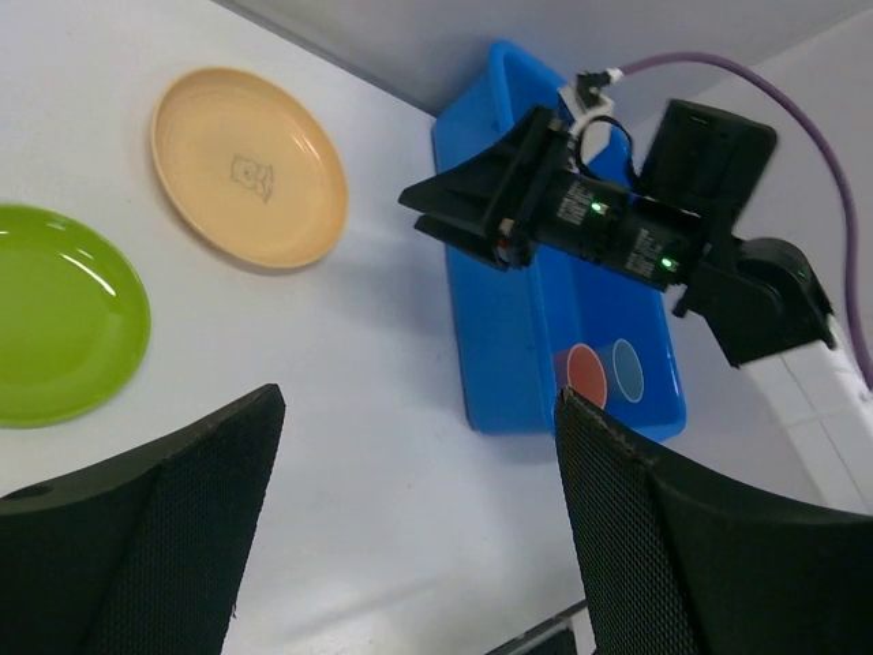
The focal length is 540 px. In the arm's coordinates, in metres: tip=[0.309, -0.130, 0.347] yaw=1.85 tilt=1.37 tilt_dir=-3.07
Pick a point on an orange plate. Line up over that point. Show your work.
Orange plate: pixel (250, 169)
Going straight down, the gripper lands at: (80, 486)
Offset right in the image ≈ 0.070 m
Offset up in the image ≈ 0.303 m
Image right, in the arm's axes = (cos(yaw), sin(yaw)) = (cos(1.85), sin(1.85)) = (-0.276, 0.961)
Image up, in the arm's axes = (-sin(yaw), cos(yaw)) = (-0.961, -0.276)
Move = offset right · image right + offset up · image up = 0.070 · (-0.276, 0.961) + 0.303 · (-0.961, -0.276) = (-0.311, -0.016) m
Goal = tip + move = (0.309, -0.130) + (-0.311, -0.016) = (-0.002, -0.146) m
Length of the move = √((-0.311)² + (-0.016)²) = 0.311 m
Lined up before the move (within 0.02 m)? 0.311 ≥ 0.02, so no
